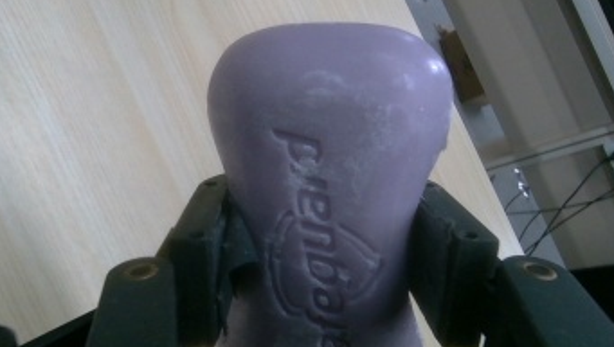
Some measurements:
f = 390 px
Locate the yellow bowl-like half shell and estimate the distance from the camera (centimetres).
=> I can't spot any yellow bowl-like half shell.
